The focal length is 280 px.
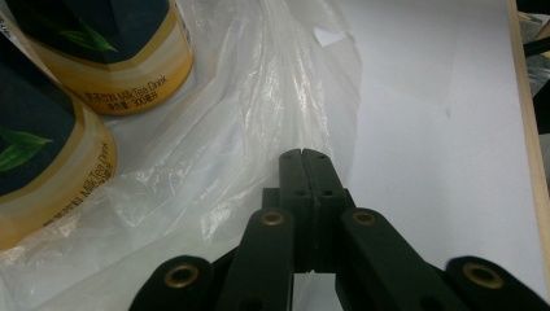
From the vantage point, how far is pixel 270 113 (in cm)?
11.6

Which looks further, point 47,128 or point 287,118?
point 287,118

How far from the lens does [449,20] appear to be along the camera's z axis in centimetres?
17.3

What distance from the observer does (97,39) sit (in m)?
0.091

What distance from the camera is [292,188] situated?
79mm

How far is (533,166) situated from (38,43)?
0.679 feet

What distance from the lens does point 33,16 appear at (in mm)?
82

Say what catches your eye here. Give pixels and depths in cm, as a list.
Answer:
- bag [214,130]: 11.7 cm

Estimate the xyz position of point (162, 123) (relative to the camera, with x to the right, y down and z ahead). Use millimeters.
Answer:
(-49, -14, 121)

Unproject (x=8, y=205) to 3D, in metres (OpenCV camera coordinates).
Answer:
(-0.068, 0.013, 0.071)

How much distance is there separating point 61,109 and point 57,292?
0.052 metres

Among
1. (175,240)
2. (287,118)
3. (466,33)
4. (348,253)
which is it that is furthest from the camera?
(466,33)

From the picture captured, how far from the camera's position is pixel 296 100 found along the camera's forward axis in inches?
4.77

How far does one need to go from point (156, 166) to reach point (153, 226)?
27 mm

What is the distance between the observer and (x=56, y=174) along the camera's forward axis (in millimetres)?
79

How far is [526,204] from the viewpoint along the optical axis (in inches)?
4.70

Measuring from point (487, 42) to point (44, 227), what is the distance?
0.757ft

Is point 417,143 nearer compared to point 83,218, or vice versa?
point 83,218
